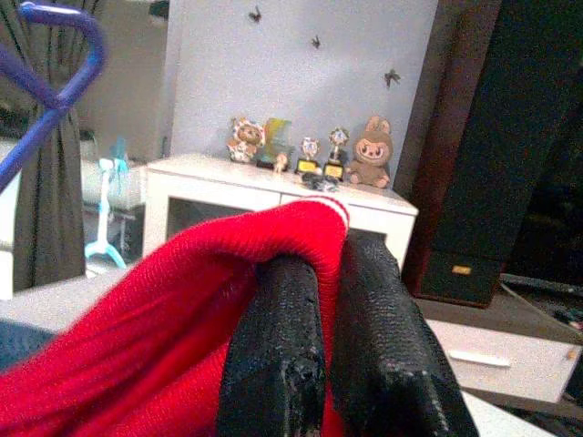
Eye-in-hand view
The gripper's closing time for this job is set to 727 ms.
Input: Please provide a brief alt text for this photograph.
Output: A black gripper holds a red knitted fabric in a room with plush toys and trophies on a white cabinet.
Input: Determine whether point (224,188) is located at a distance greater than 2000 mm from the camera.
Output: Nope
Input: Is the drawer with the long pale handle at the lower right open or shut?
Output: It is shut.
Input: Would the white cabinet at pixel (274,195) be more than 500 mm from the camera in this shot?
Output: Yep
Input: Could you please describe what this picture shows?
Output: The picture shows a dark gripper grasping red fabric in the foreground, with a white cabinet bearing plush toys and trophies, a tall dark speaker-like box and a grey curtain behind it.
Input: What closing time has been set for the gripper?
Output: 727 ms
